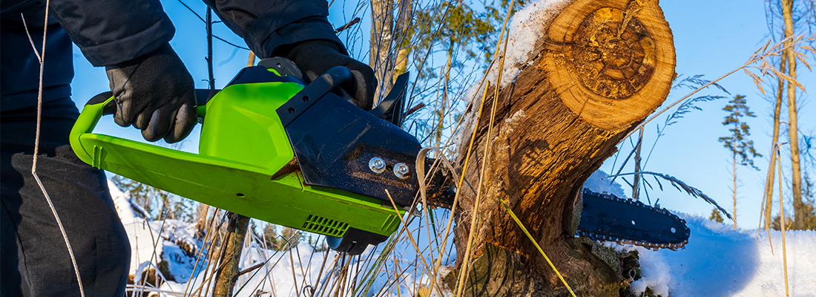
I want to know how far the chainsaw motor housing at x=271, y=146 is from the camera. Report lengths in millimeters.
627

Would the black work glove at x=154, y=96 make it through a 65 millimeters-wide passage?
Nope.

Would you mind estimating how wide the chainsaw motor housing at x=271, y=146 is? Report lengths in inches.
7.7

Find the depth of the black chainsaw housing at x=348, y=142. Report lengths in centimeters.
60.8

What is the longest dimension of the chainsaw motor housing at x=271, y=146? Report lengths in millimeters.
417

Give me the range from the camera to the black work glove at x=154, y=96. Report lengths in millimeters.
609

